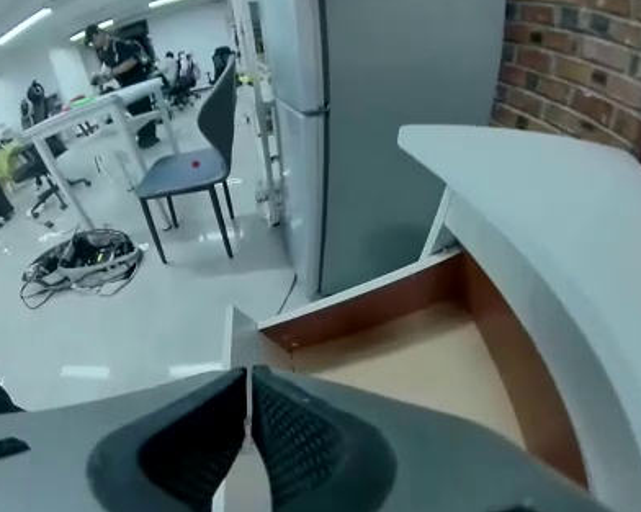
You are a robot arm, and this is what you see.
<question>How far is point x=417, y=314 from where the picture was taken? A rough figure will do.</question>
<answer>Maybe 0.36 m.</answer>
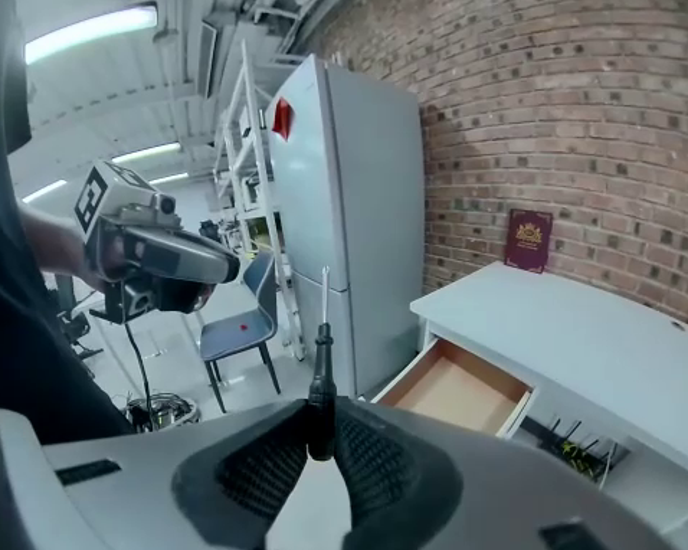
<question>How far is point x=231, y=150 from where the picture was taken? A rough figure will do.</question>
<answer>Maybe 1.61 m.</answer>
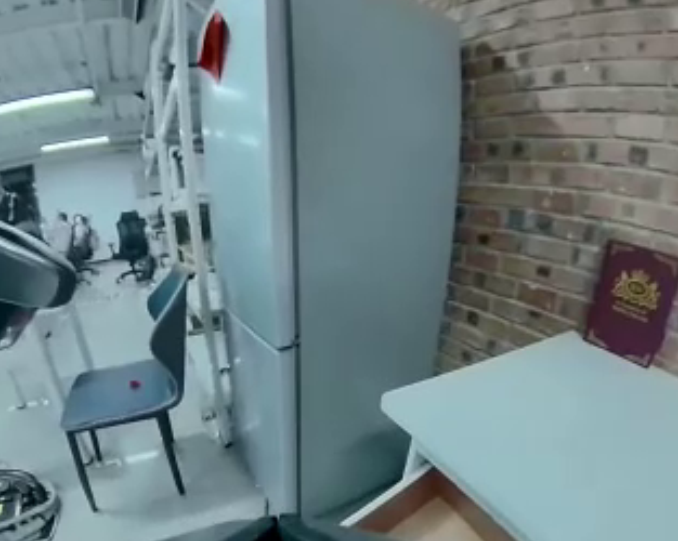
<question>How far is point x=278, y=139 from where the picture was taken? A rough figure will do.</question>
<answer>Maybe 0.60 m.</answer>
